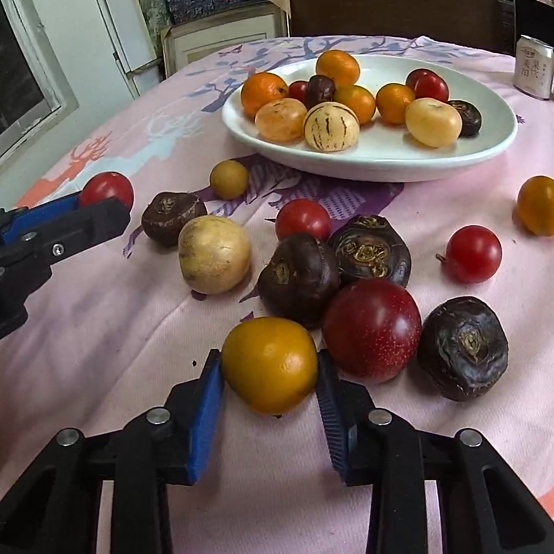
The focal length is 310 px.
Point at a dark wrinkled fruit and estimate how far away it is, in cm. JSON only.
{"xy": [463, 349], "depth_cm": 9.6}
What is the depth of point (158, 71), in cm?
124.3
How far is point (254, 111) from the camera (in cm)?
24.0
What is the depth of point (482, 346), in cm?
9.6
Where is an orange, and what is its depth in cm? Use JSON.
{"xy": [267, 354], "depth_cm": 10.2}
